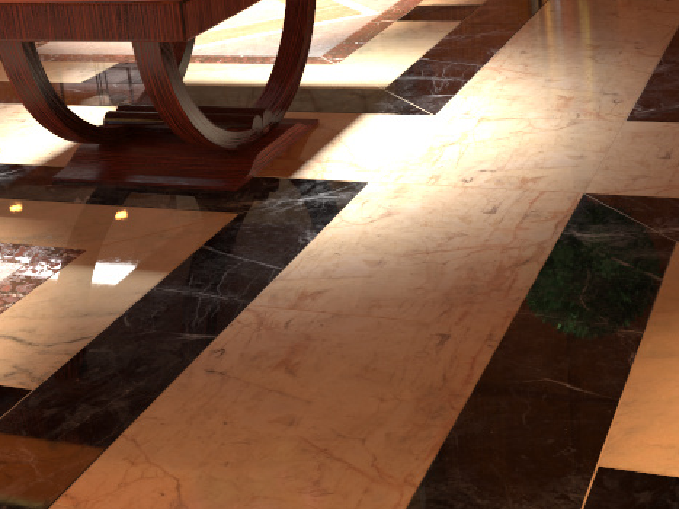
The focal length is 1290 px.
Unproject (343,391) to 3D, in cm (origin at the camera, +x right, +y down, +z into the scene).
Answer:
(1, 22, 213)

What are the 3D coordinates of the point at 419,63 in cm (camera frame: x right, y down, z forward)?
(25, -59, 393)

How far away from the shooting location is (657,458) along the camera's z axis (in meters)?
1.87

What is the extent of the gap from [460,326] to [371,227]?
0.51 meters

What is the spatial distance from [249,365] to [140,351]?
22cm

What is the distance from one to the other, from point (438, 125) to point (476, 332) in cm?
117

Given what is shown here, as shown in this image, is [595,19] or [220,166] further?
[595,19]

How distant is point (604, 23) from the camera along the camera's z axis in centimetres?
416

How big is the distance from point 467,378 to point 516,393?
0.09 meters

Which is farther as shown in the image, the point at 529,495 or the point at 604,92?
the point at 604,92

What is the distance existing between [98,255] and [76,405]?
640mm

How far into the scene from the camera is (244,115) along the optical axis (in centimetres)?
320

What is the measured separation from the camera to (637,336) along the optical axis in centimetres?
221

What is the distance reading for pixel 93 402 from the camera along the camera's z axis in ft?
7.12

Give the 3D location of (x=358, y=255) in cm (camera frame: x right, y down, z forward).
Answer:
(4, 0, 262)

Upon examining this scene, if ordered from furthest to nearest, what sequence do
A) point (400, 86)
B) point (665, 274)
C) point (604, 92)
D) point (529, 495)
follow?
1. point (400, 86)
2. point (604, 92)
3. point (665, 274)
4. point (529, 495)

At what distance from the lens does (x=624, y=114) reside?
3.29 metres

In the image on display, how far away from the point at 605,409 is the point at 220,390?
0.62 metres

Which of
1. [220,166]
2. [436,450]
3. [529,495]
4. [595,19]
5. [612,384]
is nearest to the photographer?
[529,495]

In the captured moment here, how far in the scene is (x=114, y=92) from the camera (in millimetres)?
3951

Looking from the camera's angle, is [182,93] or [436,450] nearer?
[436,450]

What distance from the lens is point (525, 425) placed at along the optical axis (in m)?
1.98

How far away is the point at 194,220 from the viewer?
289 centimetres
